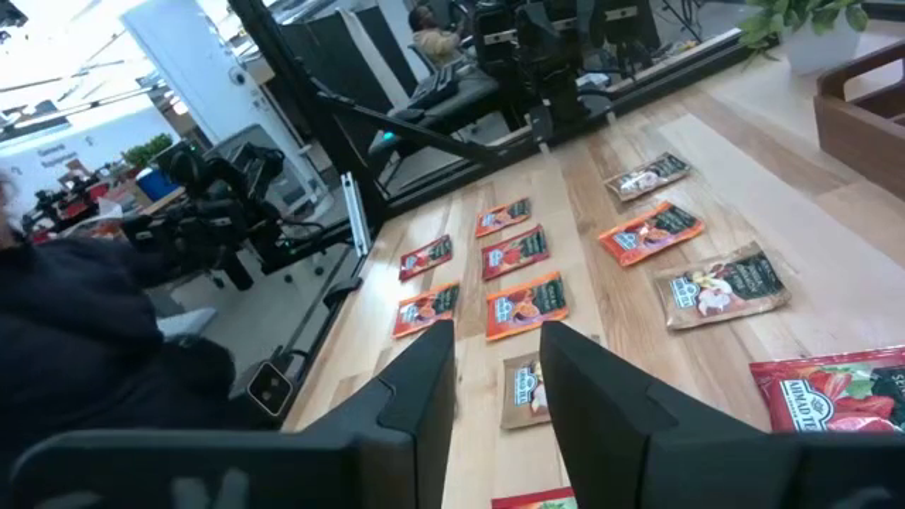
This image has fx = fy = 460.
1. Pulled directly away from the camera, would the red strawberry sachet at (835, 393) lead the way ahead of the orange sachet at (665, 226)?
No.
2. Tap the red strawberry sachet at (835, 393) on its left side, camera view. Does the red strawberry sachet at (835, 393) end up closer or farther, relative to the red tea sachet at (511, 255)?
Farther.
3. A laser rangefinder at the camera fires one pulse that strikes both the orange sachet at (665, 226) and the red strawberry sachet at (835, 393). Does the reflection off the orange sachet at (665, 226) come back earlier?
No.
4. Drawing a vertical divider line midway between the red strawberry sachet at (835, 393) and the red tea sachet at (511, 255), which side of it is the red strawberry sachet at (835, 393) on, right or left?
Right.
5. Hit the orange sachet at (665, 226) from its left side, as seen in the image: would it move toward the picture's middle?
No.
